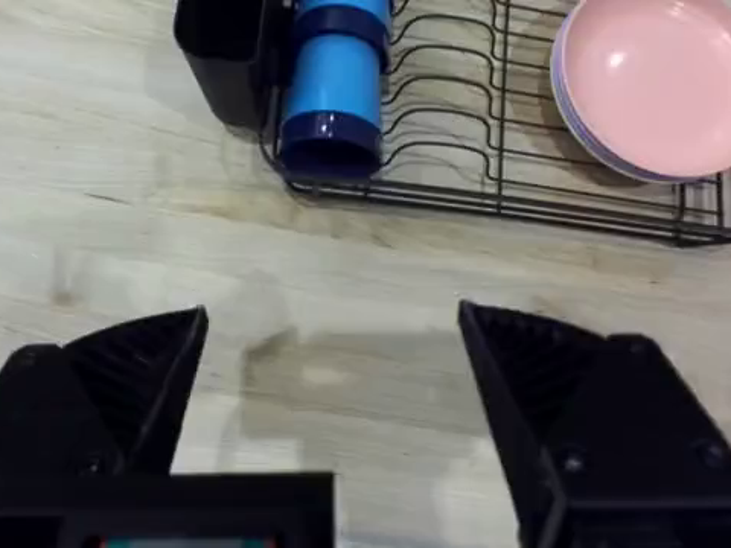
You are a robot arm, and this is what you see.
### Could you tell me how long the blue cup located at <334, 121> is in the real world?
99 mm

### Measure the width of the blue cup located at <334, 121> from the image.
66 mm

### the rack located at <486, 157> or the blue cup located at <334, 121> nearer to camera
the blue cup

